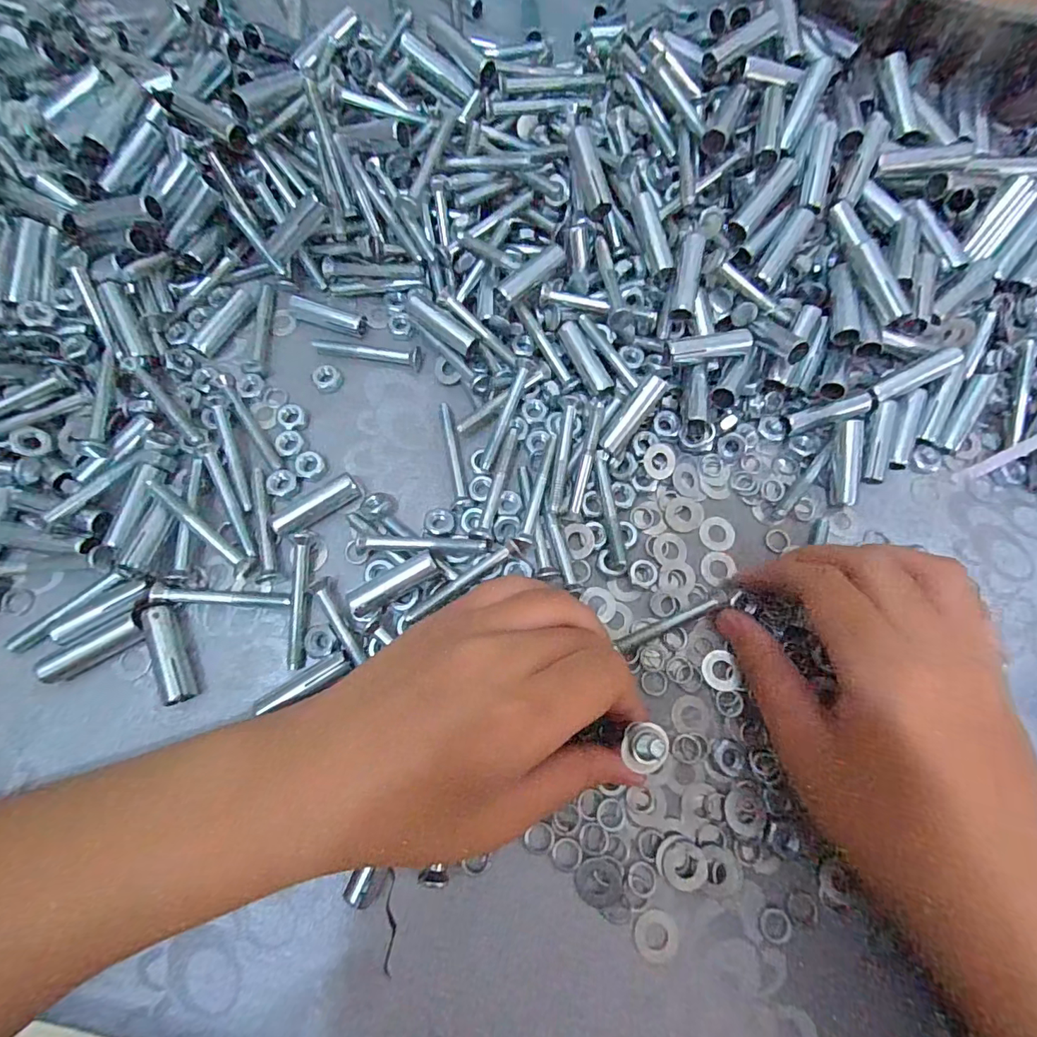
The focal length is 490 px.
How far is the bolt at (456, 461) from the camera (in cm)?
23.6
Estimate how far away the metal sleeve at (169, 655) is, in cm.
20.1
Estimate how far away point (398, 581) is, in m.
0.202
